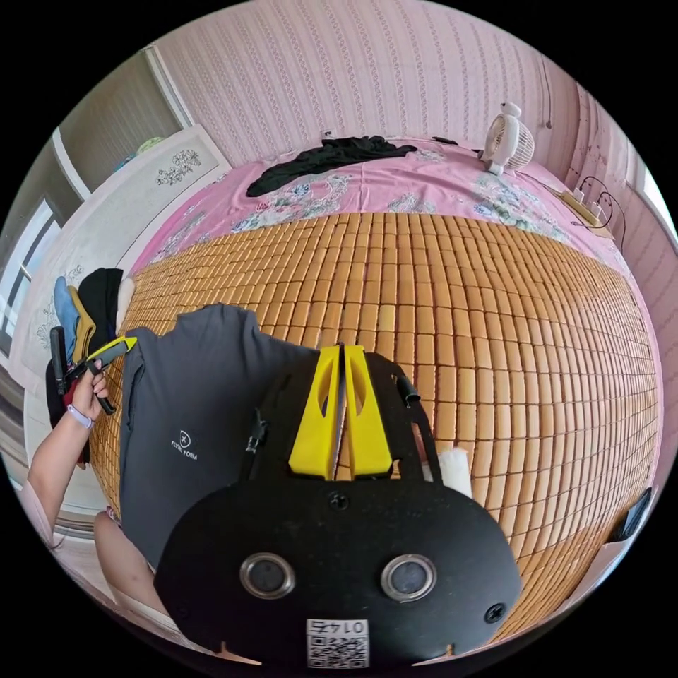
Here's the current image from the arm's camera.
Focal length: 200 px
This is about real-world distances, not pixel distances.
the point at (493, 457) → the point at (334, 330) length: 25.4 cm
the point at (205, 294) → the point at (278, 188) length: 48.3 cm
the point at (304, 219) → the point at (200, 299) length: 30.4 cm
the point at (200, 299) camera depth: 36.7 cm
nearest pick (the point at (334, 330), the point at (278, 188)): the point at (334, 330)
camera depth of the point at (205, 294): 37.2 cm
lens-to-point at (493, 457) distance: 15.8 cm
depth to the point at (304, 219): 41.8 cm
